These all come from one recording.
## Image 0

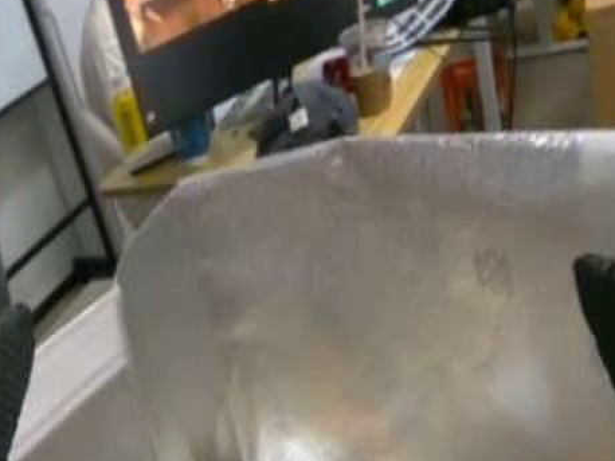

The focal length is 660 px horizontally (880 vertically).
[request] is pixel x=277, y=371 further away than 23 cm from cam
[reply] yes
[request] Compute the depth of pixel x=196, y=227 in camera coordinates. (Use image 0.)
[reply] 38.5 cm
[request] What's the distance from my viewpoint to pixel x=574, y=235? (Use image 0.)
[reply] 29.3 cm
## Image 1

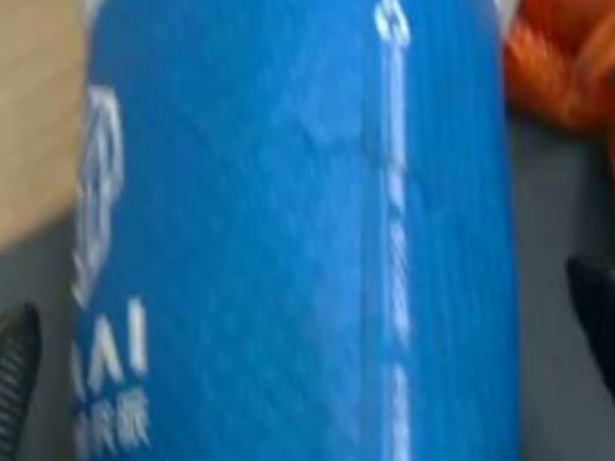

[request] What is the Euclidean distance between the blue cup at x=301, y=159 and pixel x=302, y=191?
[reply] 0.4 cm
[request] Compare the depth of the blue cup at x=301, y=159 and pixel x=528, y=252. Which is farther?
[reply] pixel x=528, y=252
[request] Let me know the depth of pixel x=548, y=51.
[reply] 18.0 cm
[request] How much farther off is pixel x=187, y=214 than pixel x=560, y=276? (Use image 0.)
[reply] 8.2 cm
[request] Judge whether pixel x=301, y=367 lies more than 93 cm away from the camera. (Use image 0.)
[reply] no
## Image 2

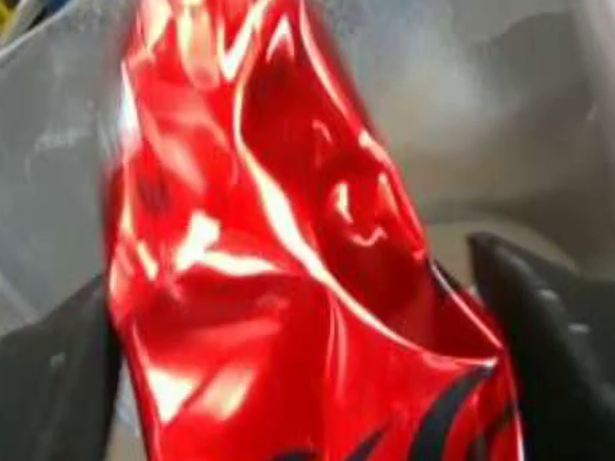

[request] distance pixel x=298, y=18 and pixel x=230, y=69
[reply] 1.7 cm
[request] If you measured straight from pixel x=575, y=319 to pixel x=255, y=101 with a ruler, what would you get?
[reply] 6.3 cm
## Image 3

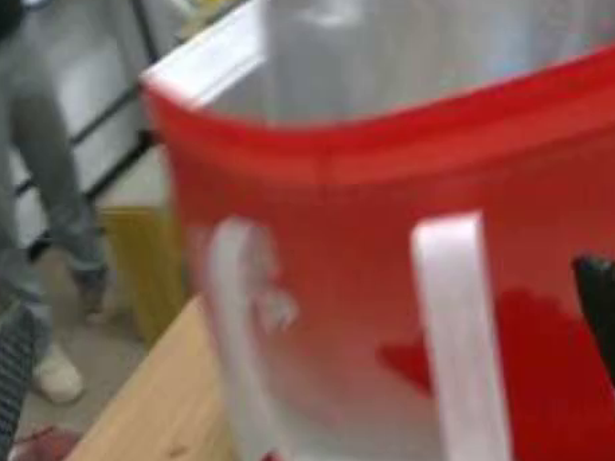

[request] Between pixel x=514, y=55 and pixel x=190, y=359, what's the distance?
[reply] 40.3 cm
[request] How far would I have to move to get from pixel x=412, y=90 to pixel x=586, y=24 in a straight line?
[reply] 11.1 cm
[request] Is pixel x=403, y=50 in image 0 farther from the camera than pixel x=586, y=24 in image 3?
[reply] yes
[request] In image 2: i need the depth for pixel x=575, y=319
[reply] 10.9 cm
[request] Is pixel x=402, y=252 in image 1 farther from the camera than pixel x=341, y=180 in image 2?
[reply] no
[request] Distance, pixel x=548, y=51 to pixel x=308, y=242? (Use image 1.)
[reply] 11.4 cm
